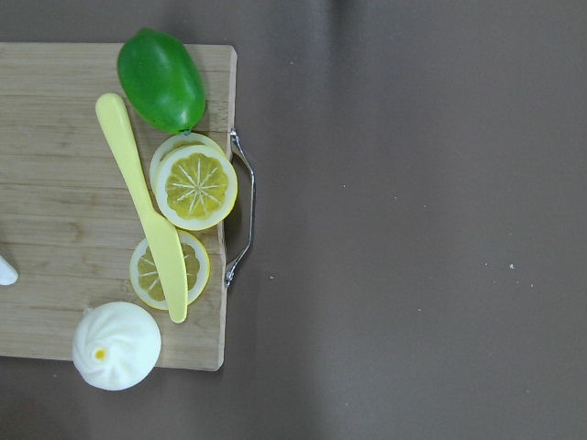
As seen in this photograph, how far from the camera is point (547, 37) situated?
1.025 feet

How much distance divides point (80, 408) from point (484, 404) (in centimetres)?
30.6

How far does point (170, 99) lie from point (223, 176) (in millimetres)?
61

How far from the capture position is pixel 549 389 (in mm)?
308

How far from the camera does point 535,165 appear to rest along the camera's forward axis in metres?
0.312

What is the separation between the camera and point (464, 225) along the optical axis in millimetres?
314

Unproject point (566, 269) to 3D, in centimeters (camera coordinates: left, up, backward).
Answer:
(-19.9, -3.8, -30.9)

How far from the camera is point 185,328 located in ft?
1.018

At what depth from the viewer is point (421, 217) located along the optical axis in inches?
12.43

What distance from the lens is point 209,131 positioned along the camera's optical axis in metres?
0.314

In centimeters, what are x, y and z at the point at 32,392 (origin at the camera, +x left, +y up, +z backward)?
(20.5, -13.6, -33.0)

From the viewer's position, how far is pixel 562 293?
30.9 centimetres

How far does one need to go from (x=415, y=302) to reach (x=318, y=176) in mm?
118

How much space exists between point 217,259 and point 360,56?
18.6cm

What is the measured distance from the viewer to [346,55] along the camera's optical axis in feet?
1.053

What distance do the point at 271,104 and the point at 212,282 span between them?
14.1 cm

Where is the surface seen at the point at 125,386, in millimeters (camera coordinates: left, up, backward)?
(115, -114, -287)

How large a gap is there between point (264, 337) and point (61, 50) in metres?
0.270
